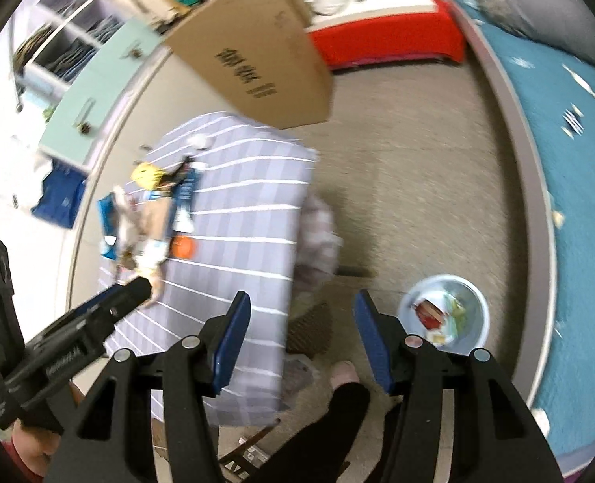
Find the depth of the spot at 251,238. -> It's about 25.0 cm away.
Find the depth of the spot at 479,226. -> It's about 70.9 cm away.
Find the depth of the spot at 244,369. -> It's about 22.0 cm away.
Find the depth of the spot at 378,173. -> It's about 96.4 cm away.
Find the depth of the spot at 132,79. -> It's about 71.0 cm away.
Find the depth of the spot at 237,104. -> It's about 113.1 cm away.
